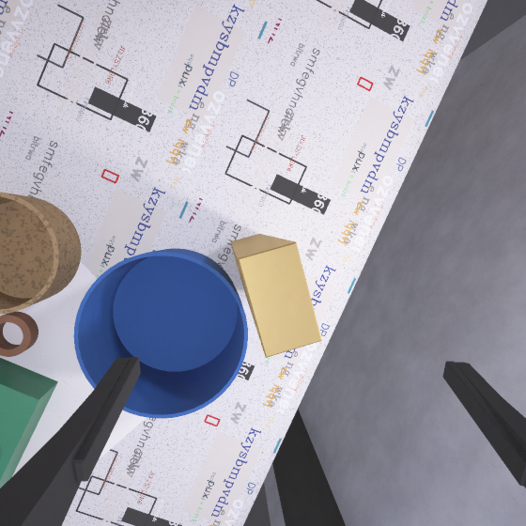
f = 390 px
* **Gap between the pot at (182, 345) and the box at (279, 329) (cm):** 0.6 centimeters
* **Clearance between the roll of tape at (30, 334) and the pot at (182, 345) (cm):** 8.5 centimeters
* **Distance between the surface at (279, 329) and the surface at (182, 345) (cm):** 27.0 centimeters
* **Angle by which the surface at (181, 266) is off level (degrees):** 0°
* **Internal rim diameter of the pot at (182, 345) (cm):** 15.6 centimeters
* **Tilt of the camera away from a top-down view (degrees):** 8°
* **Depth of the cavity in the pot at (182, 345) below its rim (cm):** 10.5 centimeters
